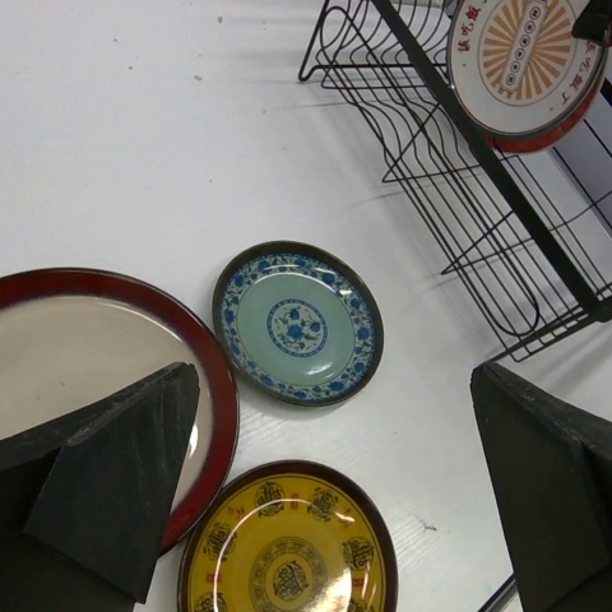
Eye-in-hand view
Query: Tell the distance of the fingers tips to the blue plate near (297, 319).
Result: approximately 0.279 m
